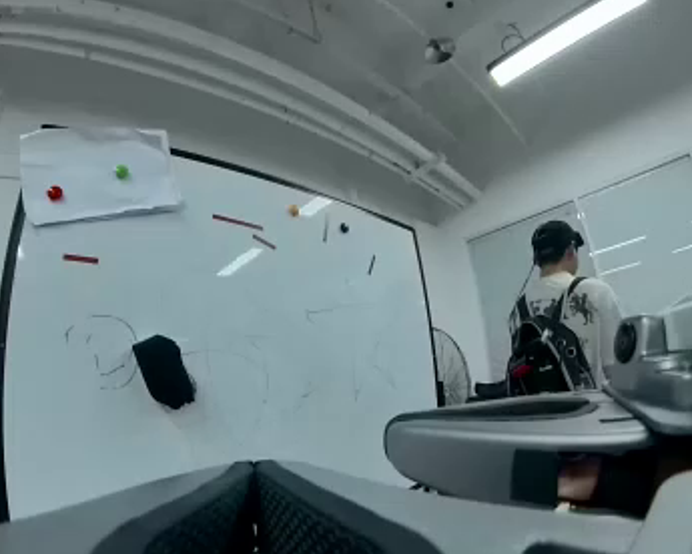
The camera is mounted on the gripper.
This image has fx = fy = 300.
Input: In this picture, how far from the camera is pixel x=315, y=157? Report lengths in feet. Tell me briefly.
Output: About 7.4 ft from the camera.
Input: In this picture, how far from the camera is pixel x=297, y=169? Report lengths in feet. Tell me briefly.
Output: About 6.8 ft from the camera.
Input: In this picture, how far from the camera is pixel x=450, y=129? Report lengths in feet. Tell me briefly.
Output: About 9.4 ft from the camera.
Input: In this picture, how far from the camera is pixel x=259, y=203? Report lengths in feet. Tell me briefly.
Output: About 2.4 ft from the camera.
